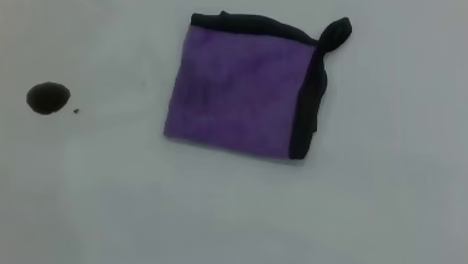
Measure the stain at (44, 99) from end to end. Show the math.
Physical size ≈ 3.0 cm
Endpoints: (34, 110), (60, 84)
Size in pixels = √((60 - 34)² + (110 - 84)²) = 37 px
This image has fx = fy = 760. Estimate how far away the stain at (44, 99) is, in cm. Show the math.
Depth = focal length × physical size / size in pixels = 760 × 3.0 / 37 = 61.6 cm
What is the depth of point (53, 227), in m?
0.537
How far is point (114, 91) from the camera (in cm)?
59.9
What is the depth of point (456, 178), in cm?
54.2
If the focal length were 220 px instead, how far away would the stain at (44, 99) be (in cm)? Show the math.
Depth = focal length × physical size / size in pixels = 220 × 3.0 / 37 = 17.8 cm
